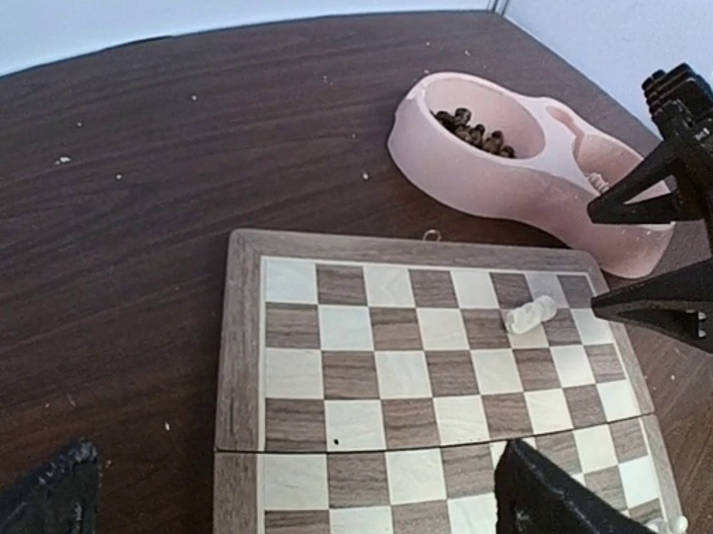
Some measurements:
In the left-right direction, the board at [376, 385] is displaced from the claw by 4.2 centimetres right.
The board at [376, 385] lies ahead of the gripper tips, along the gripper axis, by 12.5 centimetres.
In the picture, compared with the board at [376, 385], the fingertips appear lower.
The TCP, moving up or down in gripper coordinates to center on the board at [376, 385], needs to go 9.2 centimetres down.
